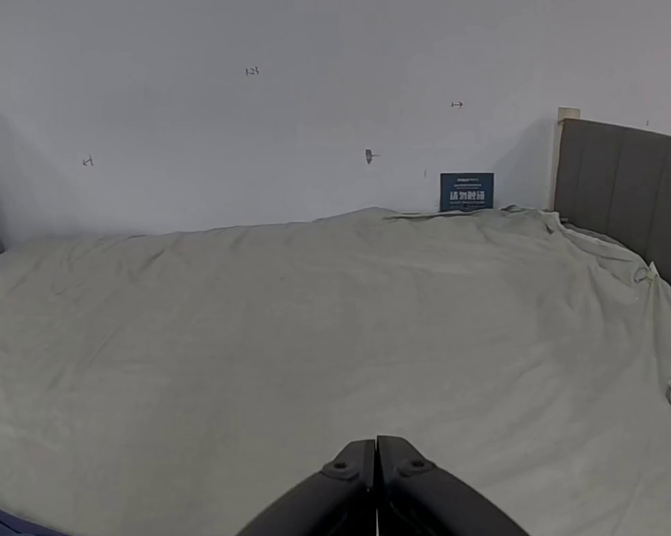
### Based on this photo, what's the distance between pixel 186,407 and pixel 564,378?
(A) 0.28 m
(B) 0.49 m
(B) 0.49 m

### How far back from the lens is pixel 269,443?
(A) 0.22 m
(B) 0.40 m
(B) 0.40 m

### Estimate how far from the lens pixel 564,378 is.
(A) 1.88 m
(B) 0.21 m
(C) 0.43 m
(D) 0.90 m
(C) 0.43 m

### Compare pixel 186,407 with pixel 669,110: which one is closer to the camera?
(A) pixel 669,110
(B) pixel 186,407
(B) pixel 186,407

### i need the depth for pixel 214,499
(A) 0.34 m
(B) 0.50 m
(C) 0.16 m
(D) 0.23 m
(A) 0.34 m

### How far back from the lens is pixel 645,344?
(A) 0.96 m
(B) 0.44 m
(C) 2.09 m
(B) 0.44 m

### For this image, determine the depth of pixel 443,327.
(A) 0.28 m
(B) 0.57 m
(B) 0.57 m

